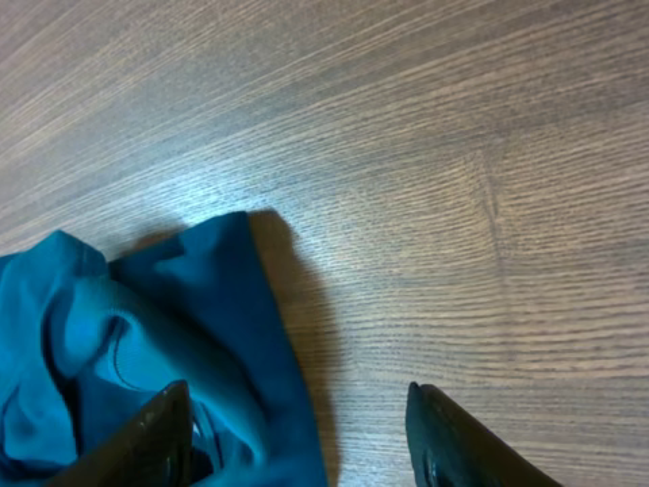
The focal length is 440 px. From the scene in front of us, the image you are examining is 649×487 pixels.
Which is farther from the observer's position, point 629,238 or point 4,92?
point 4,92

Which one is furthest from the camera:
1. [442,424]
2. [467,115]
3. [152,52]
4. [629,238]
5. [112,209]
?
[112,209]

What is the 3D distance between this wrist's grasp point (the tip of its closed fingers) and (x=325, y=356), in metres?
0.140

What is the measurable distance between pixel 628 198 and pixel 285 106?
0.524 feet

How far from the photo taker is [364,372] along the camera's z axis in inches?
8.78

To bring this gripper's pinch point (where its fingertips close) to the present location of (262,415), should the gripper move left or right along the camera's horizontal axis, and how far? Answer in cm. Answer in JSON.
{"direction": "left", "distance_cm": 2.7}

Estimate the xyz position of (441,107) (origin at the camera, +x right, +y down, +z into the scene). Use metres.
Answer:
(0.052, -0.060, 0.196)

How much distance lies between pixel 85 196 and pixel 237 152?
0.143 metres

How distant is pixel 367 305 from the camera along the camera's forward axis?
0.220m

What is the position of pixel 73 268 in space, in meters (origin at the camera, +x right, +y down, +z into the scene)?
(-0.133, 0.013, 0.227)

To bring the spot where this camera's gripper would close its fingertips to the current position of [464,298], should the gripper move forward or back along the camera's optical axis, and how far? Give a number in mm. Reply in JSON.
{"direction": "forward", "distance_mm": 103}

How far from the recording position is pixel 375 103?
210 mm

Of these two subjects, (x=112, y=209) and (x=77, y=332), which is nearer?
(x=77, y=332)

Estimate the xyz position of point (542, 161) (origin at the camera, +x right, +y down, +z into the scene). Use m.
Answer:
(0.088, -0.033, 0.180)

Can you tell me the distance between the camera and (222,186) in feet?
0.839

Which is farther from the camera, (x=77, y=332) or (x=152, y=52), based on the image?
(x=152, y=52)

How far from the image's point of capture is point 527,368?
188 mm

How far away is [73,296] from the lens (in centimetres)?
21.6

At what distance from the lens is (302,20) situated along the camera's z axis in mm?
224

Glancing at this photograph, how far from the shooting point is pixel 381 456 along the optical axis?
0.729 feet

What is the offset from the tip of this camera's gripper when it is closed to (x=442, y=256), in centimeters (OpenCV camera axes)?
(5.7, -2.9, 10.6)

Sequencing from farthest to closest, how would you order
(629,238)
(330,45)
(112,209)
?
(112,209) > (330,45) > (629,238)

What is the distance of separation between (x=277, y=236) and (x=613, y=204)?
15.4 centimetres

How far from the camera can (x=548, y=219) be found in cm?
18.1

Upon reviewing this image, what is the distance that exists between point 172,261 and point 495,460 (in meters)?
0.194

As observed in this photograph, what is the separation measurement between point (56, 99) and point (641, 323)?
384mm

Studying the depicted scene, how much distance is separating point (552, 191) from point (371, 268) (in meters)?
0.086
